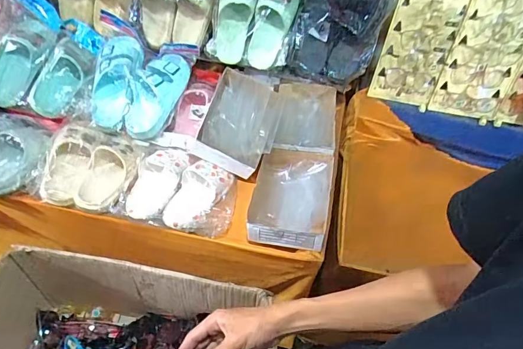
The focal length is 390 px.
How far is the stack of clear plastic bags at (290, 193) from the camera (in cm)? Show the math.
Endpoints: (296, 149), (282, 247)
True size ≈ 21.9 cm
Size in pixels = √((296 − 282)² + (247 − 149)²) = 99 px
Distance from the camera = focal length × true size ÷ size in pixels = 390 × 21.9 ÷ 99 = 86.3 cm
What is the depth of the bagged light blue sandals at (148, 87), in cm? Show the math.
Endpoints: (165, 46), (147, 140)
True size ≈ 24.0 cm
Size in pixels = √((165 − 147)² + (140 − 46)²) = 96 px
Distance from the camera = focal length × true size ÷ size in pixels = 390 × 24.0 ÷ 96 = 97.5 cm
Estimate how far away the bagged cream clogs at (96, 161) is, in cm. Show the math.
Endpoints: (47, 152), (133, 180)
True size ≈ 20.4 cm
Size in pixels = √((133 − 47)² + (180 − 152)²) = 90 px
Distance from the camera = focal length × true size ÷ size in pixels = 390 × 20.4 ÷ 90 = 88.4 cm
